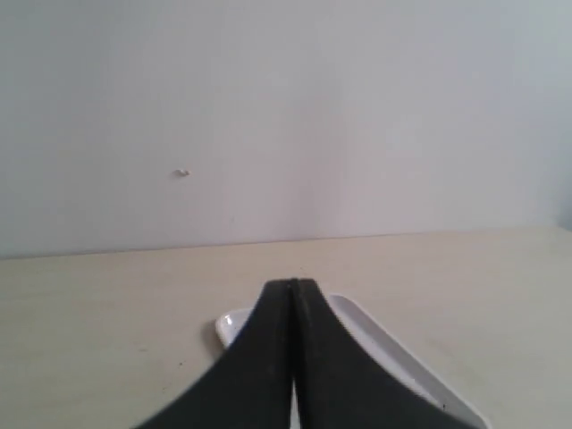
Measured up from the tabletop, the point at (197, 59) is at 28.8 centimeters.
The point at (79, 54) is 27.9 centimeters above the tabletop.
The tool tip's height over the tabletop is 25.2 centimeters.
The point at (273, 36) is 32.9 centimeters above the tabletop.
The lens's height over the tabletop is 32.0 centimeters.
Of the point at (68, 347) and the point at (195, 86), the point at (68, 347) is lower.
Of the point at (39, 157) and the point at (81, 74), the point at (81, 74) is higher.
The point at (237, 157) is 15.0 centimeters above the tabletop.
